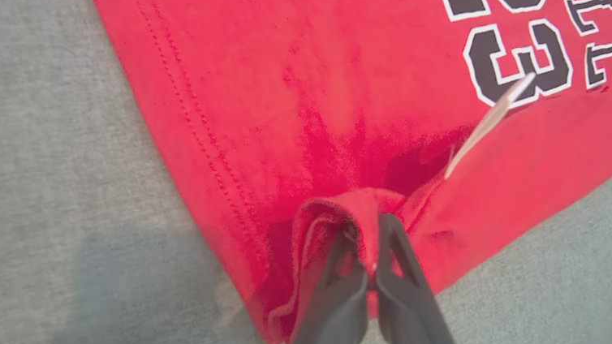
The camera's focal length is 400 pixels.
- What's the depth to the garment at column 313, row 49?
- 6.3 inches
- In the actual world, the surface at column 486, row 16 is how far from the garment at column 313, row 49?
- 4.0 inches
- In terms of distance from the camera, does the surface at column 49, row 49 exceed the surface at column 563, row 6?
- No
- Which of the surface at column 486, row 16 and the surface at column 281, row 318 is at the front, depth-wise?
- The surface at column 281, row 318
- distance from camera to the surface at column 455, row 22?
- 7.4 inches
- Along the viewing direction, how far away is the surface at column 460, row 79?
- 7.2 inches
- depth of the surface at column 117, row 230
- 5.1 inches
